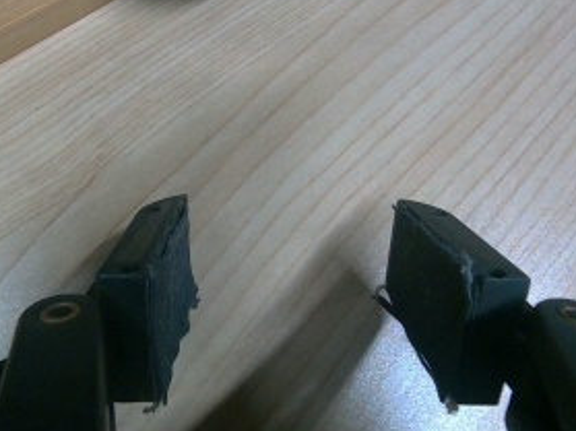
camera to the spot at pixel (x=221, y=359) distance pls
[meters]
0.100 meters.
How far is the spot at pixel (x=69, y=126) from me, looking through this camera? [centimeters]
11.5 centimeters.
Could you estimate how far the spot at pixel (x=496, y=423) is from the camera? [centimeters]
10.6 centimeters.
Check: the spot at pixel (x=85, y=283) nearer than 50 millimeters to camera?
Nope.
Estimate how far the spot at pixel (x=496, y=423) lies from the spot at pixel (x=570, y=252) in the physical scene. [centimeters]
5.1 centimeters.
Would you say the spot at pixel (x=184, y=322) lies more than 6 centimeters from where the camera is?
Yep.
